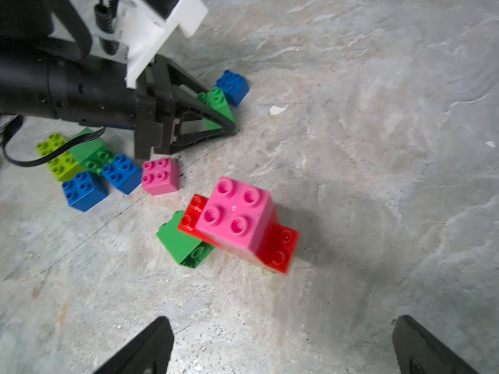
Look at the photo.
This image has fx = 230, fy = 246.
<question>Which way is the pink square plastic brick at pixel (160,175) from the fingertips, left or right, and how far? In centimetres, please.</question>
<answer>left: 13.0 centimetres</answer>
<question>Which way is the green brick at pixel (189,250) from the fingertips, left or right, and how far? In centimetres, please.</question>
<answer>left: 8.1 centimetres</answer>
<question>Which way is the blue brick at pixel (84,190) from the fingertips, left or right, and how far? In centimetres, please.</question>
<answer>left: 21.4 centimetres</answer>
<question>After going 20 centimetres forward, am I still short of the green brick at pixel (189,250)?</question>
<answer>no</answer>
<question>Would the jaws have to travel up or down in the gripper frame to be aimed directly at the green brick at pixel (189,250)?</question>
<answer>down</answer>
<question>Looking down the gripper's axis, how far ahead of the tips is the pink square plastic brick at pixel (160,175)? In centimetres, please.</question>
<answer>17.0 centimetres</answer>
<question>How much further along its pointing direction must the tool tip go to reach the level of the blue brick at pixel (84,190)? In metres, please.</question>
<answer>0.162 metres</answer>
